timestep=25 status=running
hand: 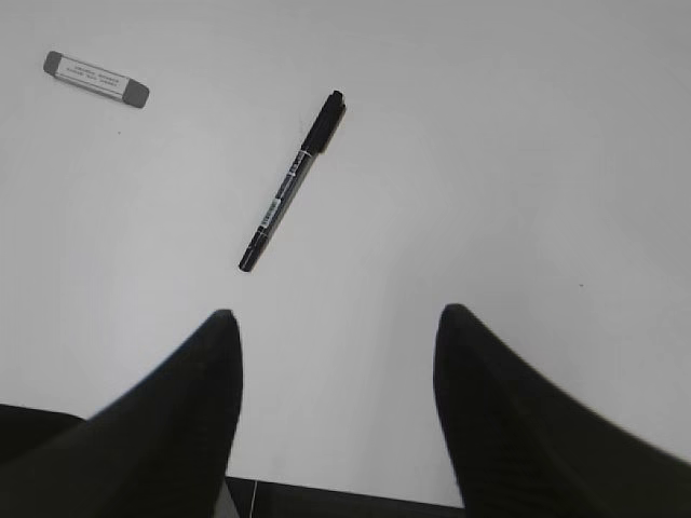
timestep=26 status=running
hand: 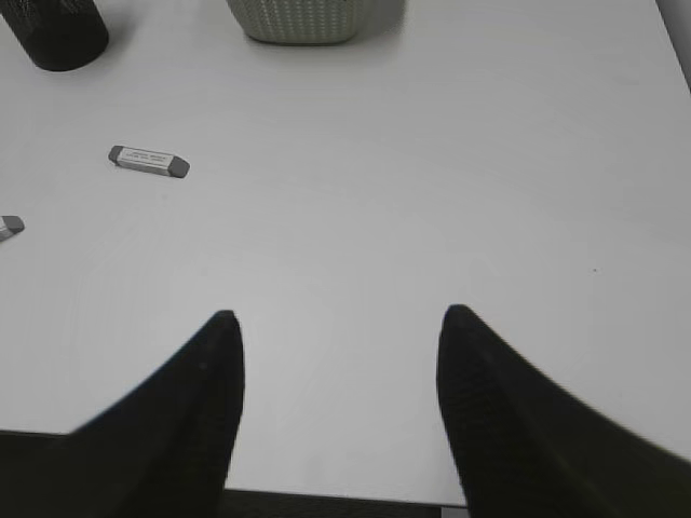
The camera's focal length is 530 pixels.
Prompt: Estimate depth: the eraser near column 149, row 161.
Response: Around 0.44 m.

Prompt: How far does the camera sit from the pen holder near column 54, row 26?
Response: Around 0.48 m.

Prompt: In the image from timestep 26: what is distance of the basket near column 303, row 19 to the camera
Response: Around 0.48 m.

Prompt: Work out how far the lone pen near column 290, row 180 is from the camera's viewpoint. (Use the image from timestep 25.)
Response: Around 0.36 m.

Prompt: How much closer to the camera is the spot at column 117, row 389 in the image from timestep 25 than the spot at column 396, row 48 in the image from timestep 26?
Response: 0.17 m.

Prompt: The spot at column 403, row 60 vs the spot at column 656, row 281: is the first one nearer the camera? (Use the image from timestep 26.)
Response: No.

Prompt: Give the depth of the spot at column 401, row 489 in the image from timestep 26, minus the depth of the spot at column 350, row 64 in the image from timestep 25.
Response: -0.06 m.

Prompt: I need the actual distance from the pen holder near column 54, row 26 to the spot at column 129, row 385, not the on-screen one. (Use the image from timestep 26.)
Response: Around 0.34 m.

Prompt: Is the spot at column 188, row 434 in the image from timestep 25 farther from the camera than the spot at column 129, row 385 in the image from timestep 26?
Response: No.

